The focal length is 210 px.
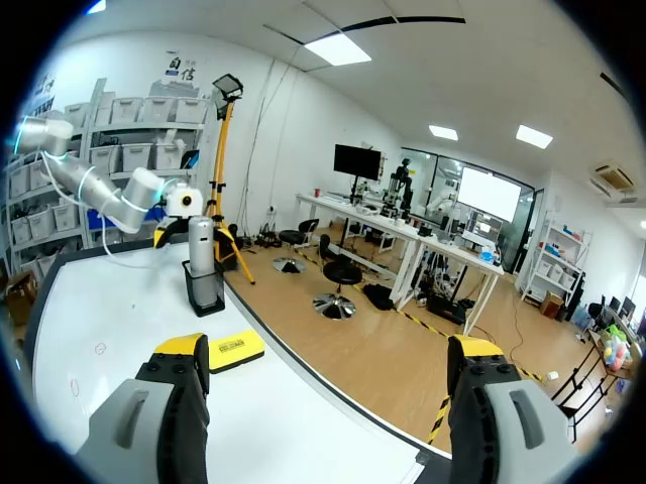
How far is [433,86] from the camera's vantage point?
2.04 m

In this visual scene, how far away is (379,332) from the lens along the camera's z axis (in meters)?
1.58

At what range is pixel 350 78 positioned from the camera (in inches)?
97.97

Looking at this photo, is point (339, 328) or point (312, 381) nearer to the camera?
point (312, 381)

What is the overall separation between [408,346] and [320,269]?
52.19 inches

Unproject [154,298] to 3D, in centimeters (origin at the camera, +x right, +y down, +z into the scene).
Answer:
(-40.1, 12.0, 36.0)

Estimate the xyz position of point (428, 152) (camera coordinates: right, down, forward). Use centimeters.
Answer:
(265.3, -250.3, 481.4)

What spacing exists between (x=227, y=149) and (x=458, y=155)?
5180mm

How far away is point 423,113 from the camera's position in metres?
3.09

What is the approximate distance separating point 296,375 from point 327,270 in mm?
1295

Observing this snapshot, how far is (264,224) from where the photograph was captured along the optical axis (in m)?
2.99

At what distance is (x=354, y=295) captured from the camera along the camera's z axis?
204.2 centimetres

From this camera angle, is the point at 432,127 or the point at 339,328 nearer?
the point at 339,328

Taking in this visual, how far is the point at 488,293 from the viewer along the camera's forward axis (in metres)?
1.32

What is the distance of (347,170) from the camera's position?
2504 mm

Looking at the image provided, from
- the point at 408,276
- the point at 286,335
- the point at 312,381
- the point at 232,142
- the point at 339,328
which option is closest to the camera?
the point at 312,381

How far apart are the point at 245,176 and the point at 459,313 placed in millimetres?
3022
